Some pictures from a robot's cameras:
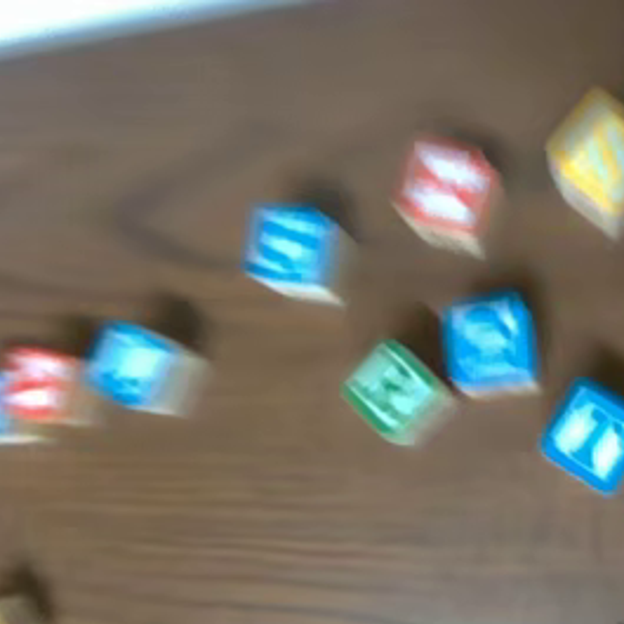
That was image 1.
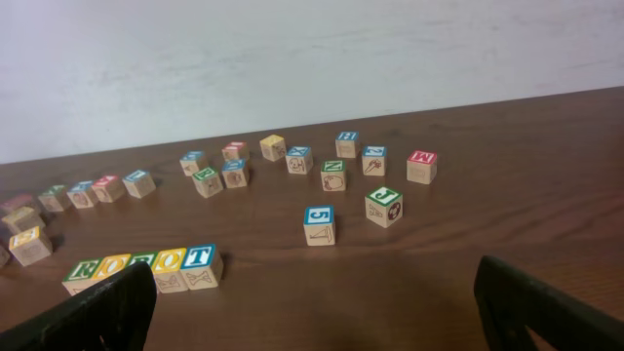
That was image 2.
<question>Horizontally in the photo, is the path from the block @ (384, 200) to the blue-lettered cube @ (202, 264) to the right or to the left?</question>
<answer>Left.</answer>
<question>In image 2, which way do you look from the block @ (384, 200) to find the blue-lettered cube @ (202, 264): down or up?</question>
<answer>Down.</answer>
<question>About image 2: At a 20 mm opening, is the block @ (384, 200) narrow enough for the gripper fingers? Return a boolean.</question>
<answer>False</answer>
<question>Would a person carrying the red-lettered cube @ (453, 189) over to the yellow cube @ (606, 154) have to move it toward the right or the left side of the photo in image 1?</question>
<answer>Right.</answer>
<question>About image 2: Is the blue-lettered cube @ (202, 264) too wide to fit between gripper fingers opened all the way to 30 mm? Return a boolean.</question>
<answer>True</answer>
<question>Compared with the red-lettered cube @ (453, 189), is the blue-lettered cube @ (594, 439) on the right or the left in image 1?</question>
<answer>Right.</answer>
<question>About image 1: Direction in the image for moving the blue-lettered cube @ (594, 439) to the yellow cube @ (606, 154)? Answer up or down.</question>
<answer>Up.</answer>
